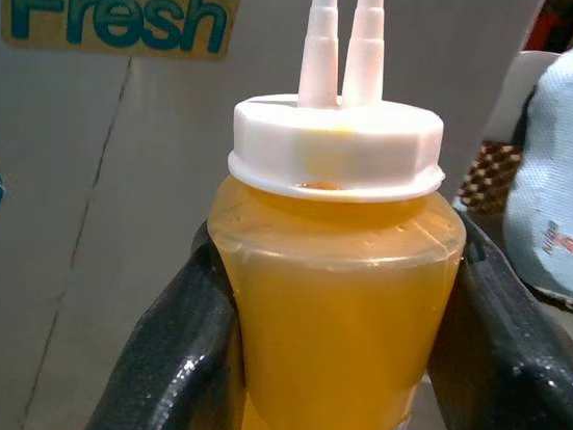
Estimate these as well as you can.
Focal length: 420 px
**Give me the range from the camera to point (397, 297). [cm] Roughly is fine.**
Around 6 cm.

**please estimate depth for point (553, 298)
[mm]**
It's roughly 709 mm from the lens.

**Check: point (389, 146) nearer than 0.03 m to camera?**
Nope.

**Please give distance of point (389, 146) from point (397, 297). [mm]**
Somewhere around 22 mm.

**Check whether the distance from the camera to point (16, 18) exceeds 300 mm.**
Nope.

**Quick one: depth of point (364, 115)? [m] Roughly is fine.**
About 0.06 m from the camera.

